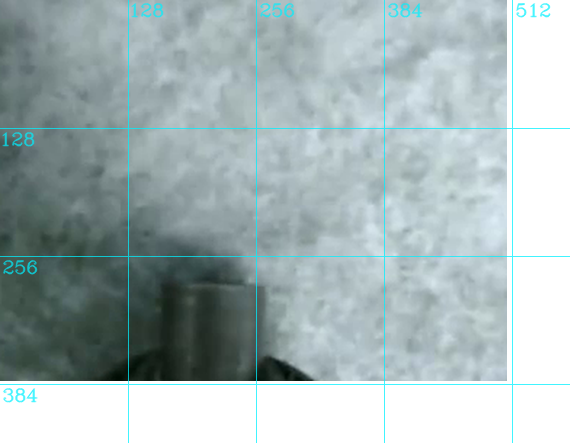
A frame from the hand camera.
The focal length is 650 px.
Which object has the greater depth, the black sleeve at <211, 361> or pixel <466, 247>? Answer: pixel <466, 247>
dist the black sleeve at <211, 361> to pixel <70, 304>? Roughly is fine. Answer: 30 millimeters
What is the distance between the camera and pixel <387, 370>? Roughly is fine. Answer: 119 millimeters
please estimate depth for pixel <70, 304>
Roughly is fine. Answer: 115 millimeters
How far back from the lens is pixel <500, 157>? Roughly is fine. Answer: 125 millimeters
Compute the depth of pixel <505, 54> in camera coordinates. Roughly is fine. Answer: 127 millimeters
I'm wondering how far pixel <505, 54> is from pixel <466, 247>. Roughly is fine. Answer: 37 millimeters
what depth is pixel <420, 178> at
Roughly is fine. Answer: 123 millimeters
